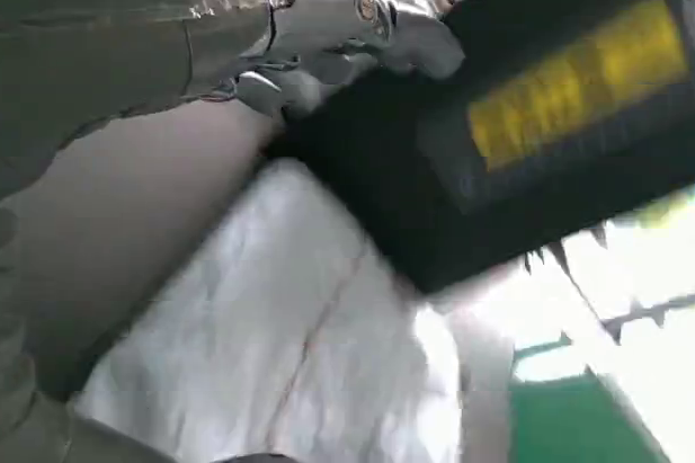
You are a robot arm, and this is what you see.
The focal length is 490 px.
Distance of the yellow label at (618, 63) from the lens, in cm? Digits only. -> 20.7
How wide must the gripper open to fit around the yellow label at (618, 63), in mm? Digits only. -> 35
